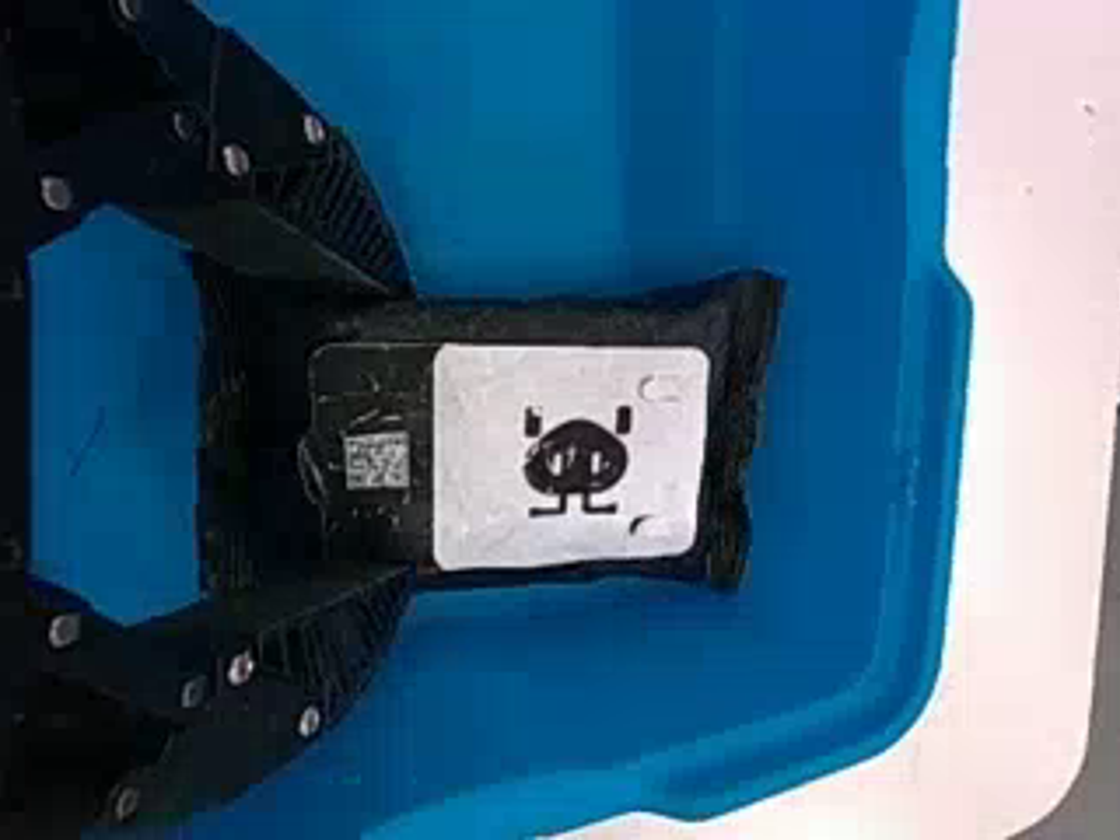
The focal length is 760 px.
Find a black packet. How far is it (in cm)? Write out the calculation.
Position in the image: (502, 446)
Opposite edges: (205, 423), (758, 432)
Span in the image = sqrt((758 - 205)^2 + (432 - 423)^2) = 553 px
Actual span ≈ 13.2 cm
Depth = focal length * actual span / span in the image = 760 * 13.2 / 553 = 18.1 cm
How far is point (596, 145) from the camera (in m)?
0.212
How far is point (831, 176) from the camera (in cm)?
19.5
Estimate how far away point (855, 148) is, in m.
0.189
